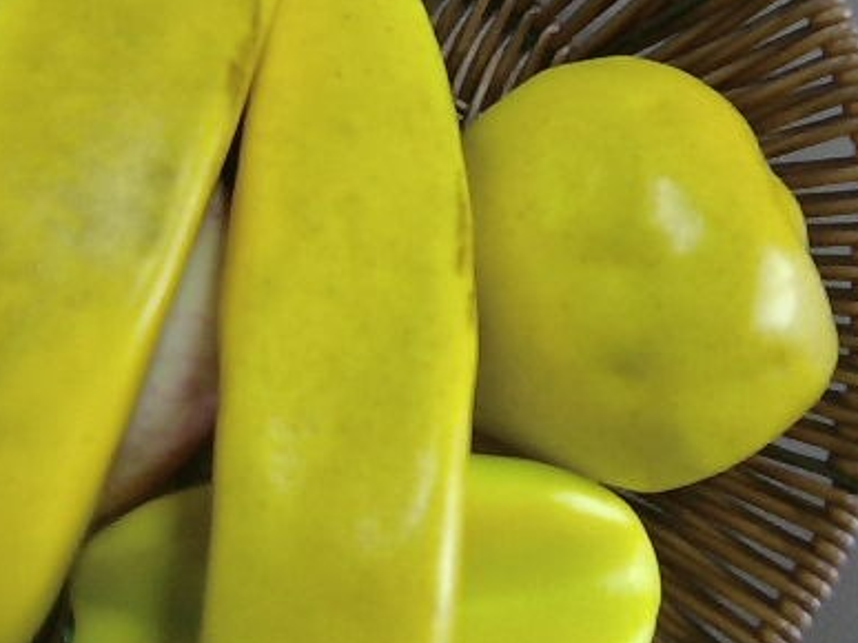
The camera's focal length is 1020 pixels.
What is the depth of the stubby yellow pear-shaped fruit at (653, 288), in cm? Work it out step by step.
True size ~ 7.2 cm
Edge pixels: (644, 61), (661, 489)
Size in the image = sqrt((661 - 644)**2 + (489 - 61)**2) = 428 px
Distance = focal length * true size / size in the image = 1020 * 7.2 / 428 = 17.2 cm
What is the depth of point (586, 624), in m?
0.165
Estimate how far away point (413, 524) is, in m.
0.126
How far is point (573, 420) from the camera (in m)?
0.164
